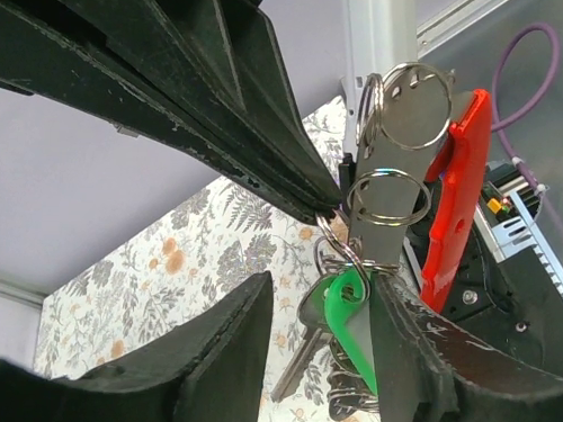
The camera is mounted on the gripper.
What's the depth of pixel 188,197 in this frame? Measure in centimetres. About 85.6cm.
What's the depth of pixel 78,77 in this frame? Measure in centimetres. About 12.4cm.
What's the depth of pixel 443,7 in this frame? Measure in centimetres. About 63.8cm.
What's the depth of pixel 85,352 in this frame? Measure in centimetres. About 80.9cm.
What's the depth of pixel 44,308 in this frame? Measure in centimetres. About 95.9cm.
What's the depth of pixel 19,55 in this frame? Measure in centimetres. About 12.1cm.
